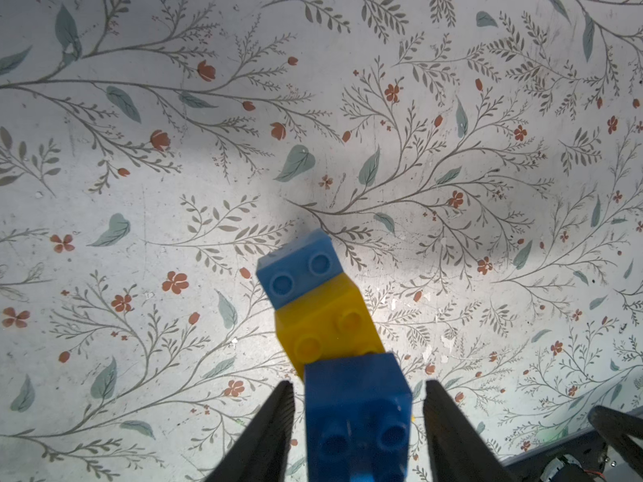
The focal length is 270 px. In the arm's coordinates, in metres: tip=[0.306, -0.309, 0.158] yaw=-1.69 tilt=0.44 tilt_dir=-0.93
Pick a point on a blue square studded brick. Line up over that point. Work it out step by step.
Blue square studded brick: pixel (299, 266)
Spot straight below the gripper: (355, 393)
Gap right in the picture ≈ -0.016 m
Gap up in the picture ≈ 0.038 m
Picture right, in the arm's axes = (cos(yaw), sin(yaw)) = (cos(-1.69), sin(-1.69)) = (-0.119, -0.993)
Picture up, in the arm's axes = (-sin(yaw), cos(yaw)) = (0.993, -0.119)
Move = gap right × picture right + gap up × picture up = -0.016 × (-0.119, -0.993) + 0.038 × (0.993, -0.119) = (0.040, 0.011) m
Target = tip + move = (0.306, -0.309) + (0.040, 0.011) = (0.346, -0.298) m
Length of the move = √(0.040² + 0.011²) = 0.041 m
Lined up to begin with (within 0.02 m)? 0.041 ≥ 0.02, so no
